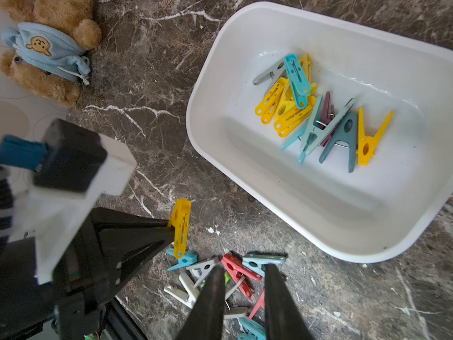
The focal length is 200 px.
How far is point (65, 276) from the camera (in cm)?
13.5
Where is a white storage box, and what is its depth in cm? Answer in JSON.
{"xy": [364, 212], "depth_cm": 20.9}
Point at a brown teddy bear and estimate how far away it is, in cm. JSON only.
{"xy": [46, 64], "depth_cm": 42.0}
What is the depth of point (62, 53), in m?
0.43
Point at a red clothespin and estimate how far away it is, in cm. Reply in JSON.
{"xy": [257, 306], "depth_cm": 24.5}
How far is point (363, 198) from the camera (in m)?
0.21
